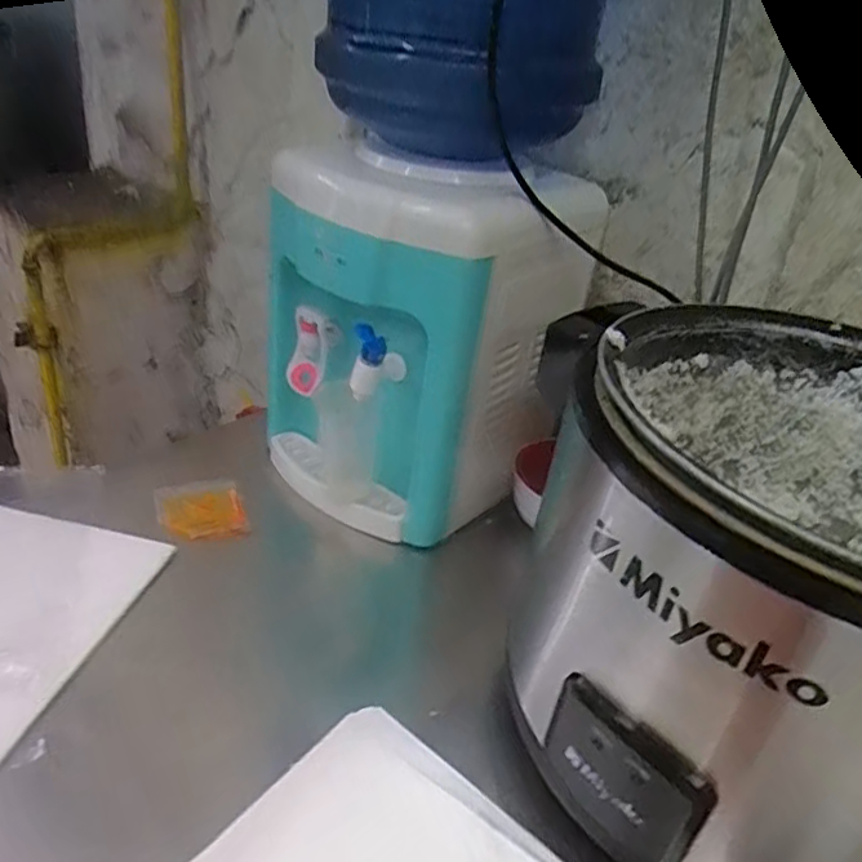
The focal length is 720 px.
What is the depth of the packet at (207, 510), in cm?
78.1
